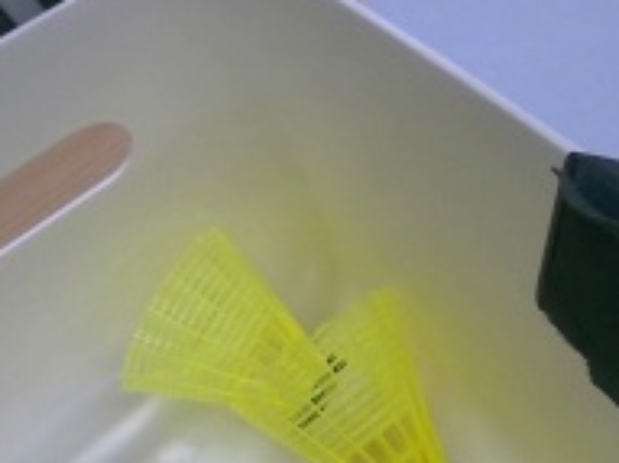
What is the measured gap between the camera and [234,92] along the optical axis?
208mm

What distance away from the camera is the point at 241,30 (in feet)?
0.614

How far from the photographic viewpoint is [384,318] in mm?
230

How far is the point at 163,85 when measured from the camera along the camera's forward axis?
7.84 inches

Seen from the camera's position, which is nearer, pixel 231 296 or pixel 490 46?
pixel 231 296

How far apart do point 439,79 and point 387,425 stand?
11.6cm

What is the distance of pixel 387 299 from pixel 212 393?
65 mm

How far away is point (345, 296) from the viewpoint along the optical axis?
0.860 ft

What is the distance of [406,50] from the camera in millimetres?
147

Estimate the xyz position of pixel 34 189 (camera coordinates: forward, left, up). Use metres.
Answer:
(0.336, 0.137, 0.021)

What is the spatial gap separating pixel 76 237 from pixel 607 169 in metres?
0.166

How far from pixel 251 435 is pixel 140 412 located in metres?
0.042

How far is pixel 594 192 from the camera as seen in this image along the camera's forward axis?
96mm

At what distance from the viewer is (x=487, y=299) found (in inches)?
7.72

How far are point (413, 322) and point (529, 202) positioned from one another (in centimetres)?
9.2

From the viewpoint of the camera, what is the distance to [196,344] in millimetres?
228

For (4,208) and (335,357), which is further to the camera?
(4,208)

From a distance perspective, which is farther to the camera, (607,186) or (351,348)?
(351,348)

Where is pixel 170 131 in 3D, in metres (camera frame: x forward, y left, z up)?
(0.211, 0.043, 0.031)

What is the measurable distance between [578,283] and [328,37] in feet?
0.304

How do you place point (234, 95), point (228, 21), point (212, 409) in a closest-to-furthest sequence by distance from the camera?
1. point (228, 21)
2. point (234, 95)
3. point (212, 409)

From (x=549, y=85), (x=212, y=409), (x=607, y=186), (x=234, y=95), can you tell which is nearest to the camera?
(x=607, y=186)

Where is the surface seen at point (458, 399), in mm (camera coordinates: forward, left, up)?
(236, -47, -54)
